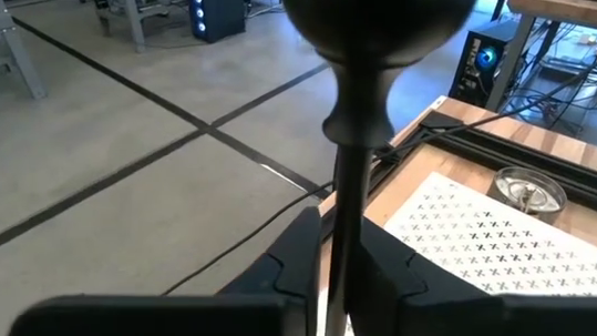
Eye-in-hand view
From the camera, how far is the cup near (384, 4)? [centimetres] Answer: 5.7 cm or so.
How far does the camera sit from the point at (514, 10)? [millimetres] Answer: The depth is 1559 mm.
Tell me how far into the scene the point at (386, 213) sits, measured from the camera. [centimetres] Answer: Roughly 52.4 cm from the viewpoint.
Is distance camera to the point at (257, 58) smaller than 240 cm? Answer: No
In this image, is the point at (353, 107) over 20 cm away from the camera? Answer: No
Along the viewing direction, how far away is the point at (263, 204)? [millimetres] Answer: I'd estimate 1798 mm.
